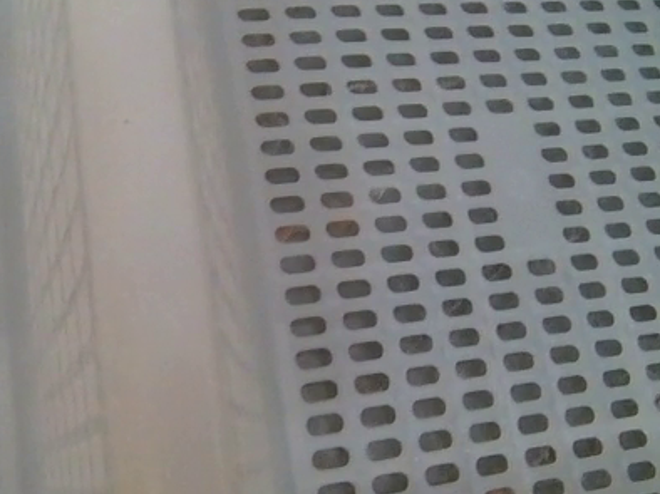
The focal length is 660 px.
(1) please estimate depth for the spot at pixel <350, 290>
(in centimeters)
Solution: 20.0
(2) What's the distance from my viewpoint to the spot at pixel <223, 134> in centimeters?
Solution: 20.2
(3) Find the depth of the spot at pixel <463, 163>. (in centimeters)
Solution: 22.4
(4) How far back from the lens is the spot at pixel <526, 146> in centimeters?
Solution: 23.3
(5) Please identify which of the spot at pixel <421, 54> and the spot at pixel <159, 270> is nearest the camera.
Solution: spot at pixel <159, 270>
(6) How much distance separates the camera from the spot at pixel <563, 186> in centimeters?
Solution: 23.2
